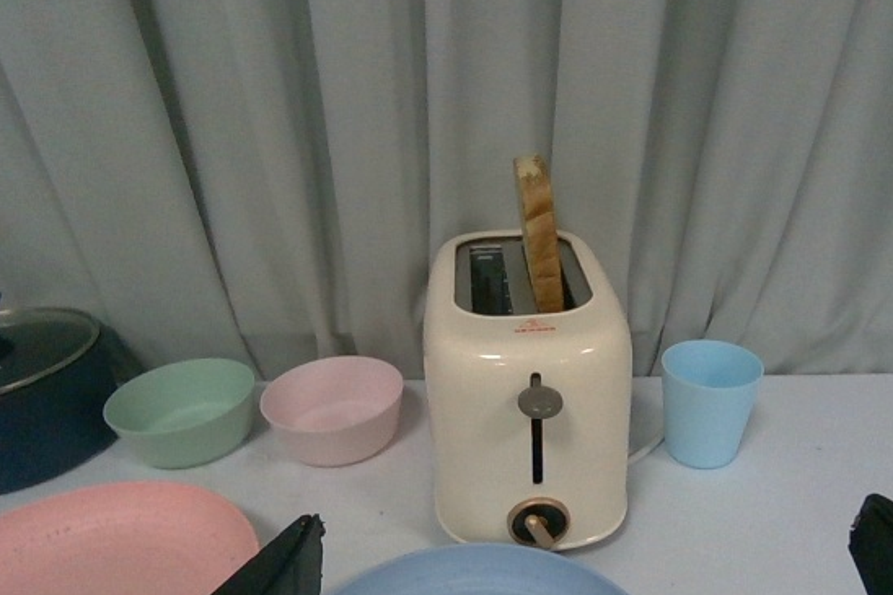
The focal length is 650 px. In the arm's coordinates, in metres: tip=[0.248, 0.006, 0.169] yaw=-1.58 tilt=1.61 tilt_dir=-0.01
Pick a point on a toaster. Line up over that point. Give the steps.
Toaster: pixel (528, 388)
Going straight down, the gripper lands: below the image
Error right in the image: about -0.002 m
Error up in the image: about 0.232 m
Image right, in the arm's axes = (cos(yaw), sin(yaw)) = (cos(-1.58), sin(-1.58)) = (-0.009, -1.000)
Image up, in the arm's axes = (-sin(yaw), cos(yaw)) = (1.000, -0.009)
Move = error right * image right + error up * image up = -0.002 * (-0.009, -1.000) + 0.232 * (1.000, -0.009) = (0.232, 0.000) m
Goal = tip + move = (0.248, 0.006) + (0.232, 0.000) = (0.480, 0.006) m
Length of the move = sqrt(0.232^2 + 0.000^2) = 0.232 m
Lined up already (within 0.02 m)? 0.232 >= 0.02, so no
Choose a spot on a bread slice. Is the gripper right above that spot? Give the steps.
Bread slice: pixel (532, 173)
Going straight down, the gripper lands: below the image
Error right in the image: about 0.004 m
Error up in the image: about 0.339 m
Image right, in the arm's axes = (cos(yaw), sin(yaw)) = (cos(-1.58), sin(-1.58)) = (-0.009, -1.000)
Image up, in the arm's axes = (-sin(yaw), cos(yaw)) = (1.000, -0.009)
Move = error right * image right + error up * image up = 0.004 * (-0.009, -1.000) + 0.339 * (1.000, -0.009) = (0.339, -0.007) m
Goal = tip + move = (0.248, 0.006) + (0.339, -0.007) = (0.587, -0.001) m
Length of the move = sqrt(0.339^2 + (-0.007)^2) = 0.339 m
Lined up (within 0.02 m)? 0.339 >= 0.02, so no
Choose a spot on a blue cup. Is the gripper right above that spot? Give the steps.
Blue cup: pixel (695, 421)
Going straight down, the gripper lands: below the image
Error right in the image: about 0.125 m
Error up in the image: about 0.339 m
Image right, in the arm's axes = (cos(yaw), sin(yaw)) = (cos(-1.58), sin(-1.58)) = (-0.009, -1.000)
Image up, in the arm's axes = (-sin(yaw), cos(yaw)) = (1.000, -0.009)
Move = error right * image right + error up * image up = 0.125 * (-0.009, -1.000) + 0.339 * (1.000, -0.009) = (0.338, -0.128) m
Goal = tip + move = (0.248, 0.006) + (0.338, -0.128) = (0.586, -0.122) m
Length of the move = sqrt(0.338^2 + (-0.128)^2) = 0.361 m
Lined up (within 0.02 m)? 0.361 >= 0.02, so no
